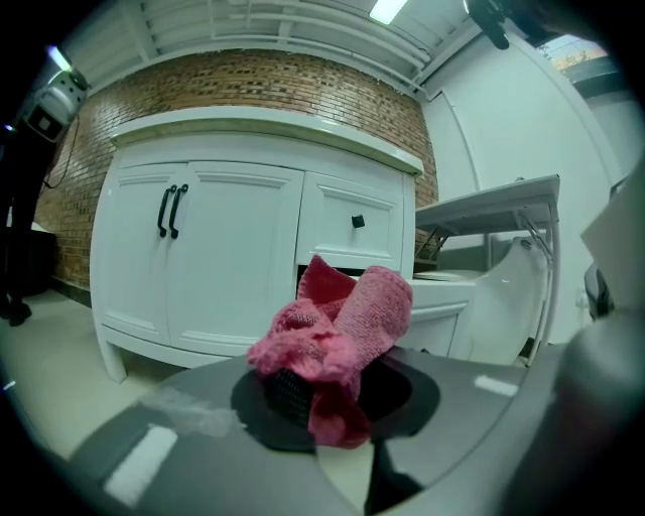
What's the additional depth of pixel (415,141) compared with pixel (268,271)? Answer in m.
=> 0.751 m
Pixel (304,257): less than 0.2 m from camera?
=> no
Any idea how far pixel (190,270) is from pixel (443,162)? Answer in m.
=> 1.831 m
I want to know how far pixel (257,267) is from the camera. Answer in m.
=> 0.304 m
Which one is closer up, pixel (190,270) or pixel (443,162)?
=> pixel (190,270)
